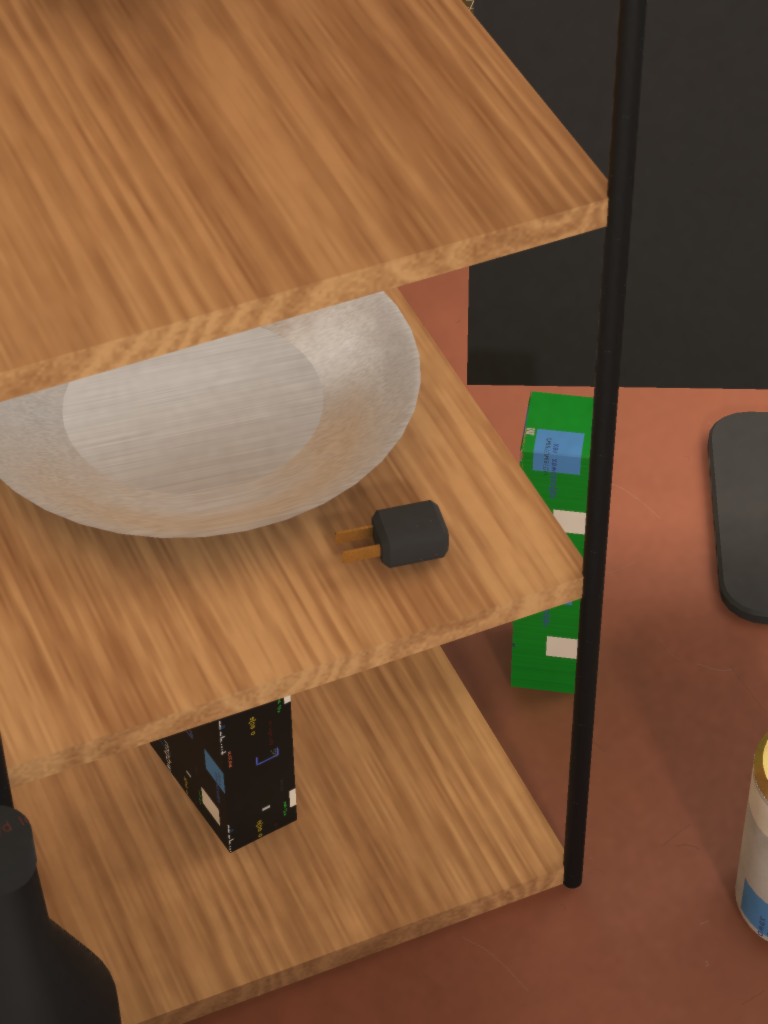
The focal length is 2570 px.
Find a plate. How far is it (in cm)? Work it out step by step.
Location: (220, 426)
Opposite edges: (23, 495), (420, 380)
Size in pixels = √((420 − 23)² + (495 − 380)²) = 413 px
Actual size ≈ 19.7 cm
Depth = focal length × actual size ÷ size in pixels = 2570 × 19.7 ÷ 413 = 122.6 cm
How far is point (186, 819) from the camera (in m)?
1.339
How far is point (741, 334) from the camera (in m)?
1.404
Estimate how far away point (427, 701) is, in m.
1.395
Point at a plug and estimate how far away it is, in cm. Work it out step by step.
Location: (400, 535)
Opposite edges: (386, 508), (397, 566)
Size in pixels = √((397 − 386)² + (566 − 508)²) = 59 px
Actual size ≈ 2.7 cm
Depth = focal length × actual size ÷ size in pixels = 2570 × 2.7 ÷ 59 = 117.6 cm
